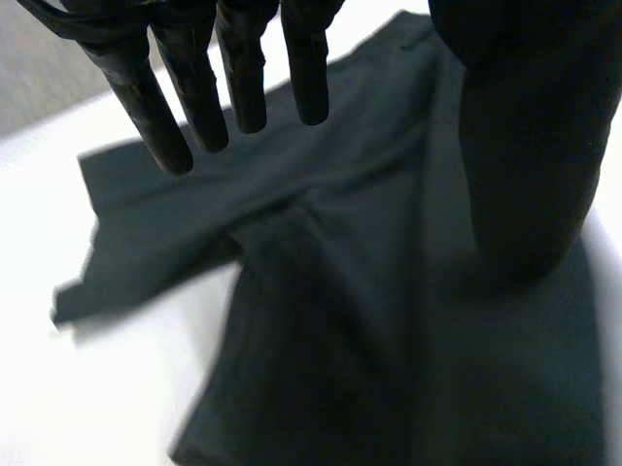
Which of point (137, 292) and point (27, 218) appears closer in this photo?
point (137, 292)

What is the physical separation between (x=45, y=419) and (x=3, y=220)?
294 mm

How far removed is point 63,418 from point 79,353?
47 millimetres

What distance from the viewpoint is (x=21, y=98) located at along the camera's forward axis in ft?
2.171

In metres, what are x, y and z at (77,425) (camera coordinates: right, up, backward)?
(-0.155, -0.126, -0.250)

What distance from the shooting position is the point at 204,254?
1.047ft

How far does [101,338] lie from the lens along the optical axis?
290 mm

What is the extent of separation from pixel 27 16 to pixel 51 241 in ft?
1.526

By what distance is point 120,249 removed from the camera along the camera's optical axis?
34.9 centimetres

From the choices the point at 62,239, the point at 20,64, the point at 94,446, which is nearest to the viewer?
the point at 94,446

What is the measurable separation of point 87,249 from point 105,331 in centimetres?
11.0

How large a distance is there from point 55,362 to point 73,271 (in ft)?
0.304

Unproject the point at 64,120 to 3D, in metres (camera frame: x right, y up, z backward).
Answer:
(-0.433, 0.203, -0.662)

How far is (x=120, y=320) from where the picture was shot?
29.7cm

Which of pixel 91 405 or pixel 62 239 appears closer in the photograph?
pixel 91 405

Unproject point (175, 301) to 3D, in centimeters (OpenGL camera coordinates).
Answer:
(-10.7, -5.1, -29.9)

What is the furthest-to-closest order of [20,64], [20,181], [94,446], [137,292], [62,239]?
[20,64] → [20,181] → [62,239] → [137,292] → [94,446]

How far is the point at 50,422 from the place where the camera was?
0.835 ft

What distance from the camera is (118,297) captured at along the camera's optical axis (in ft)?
1.018

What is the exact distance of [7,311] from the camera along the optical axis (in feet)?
1.076

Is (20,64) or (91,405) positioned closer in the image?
(91,405)

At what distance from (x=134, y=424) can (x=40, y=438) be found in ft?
0.221

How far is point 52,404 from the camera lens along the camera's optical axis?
0.862ft
